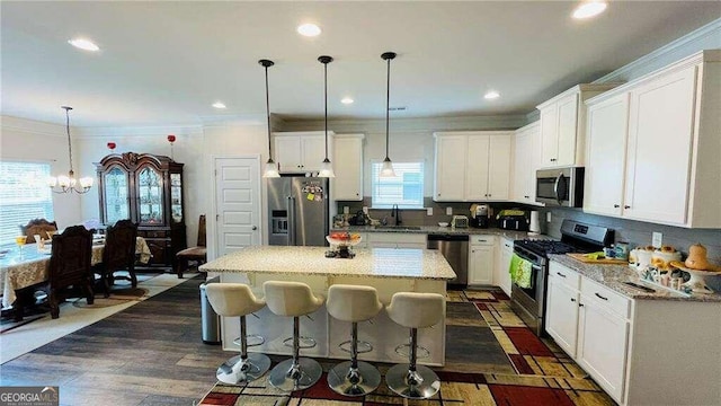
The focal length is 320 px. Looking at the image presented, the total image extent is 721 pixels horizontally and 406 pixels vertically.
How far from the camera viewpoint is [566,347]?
2857mm

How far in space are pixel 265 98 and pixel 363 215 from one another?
91.2 inches

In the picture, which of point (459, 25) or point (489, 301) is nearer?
point (459, 25)

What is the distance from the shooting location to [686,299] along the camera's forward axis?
6.57 feet

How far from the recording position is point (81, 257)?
4129 millimetres

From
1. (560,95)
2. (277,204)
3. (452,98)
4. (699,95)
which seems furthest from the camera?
(277,204)

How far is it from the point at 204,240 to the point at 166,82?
3161 millimetres

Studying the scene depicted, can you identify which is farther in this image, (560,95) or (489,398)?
(560,95)

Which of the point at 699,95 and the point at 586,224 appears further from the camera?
the point at 586,224

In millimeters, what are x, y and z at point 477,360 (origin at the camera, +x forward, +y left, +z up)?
(2904, -1055, -1422)

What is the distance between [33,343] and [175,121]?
380 cm

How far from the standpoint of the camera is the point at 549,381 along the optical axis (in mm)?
2576

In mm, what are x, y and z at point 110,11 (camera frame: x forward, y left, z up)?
(2049, 1593, 1219)

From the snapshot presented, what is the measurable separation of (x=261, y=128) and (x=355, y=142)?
1481 millimetres

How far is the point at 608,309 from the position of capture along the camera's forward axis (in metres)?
2.30

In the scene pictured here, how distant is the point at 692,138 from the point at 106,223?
777 cm

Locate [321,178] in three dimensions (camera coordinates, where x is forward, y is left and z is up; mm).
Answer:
(4781, 579, 361)

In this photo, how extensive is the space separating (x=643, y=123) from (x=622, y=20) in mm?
770

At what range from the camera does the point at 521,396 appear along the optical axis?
2.41 meters

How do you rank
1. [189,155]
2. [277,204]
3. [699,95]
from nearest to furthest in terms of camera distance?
[699,95]
[277,204]
[189,155]

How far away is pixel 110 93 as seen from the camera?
388 cm

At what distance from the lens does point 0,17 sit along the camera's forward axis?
2129mm

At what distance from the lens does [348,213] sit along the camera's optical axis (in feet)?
18.2
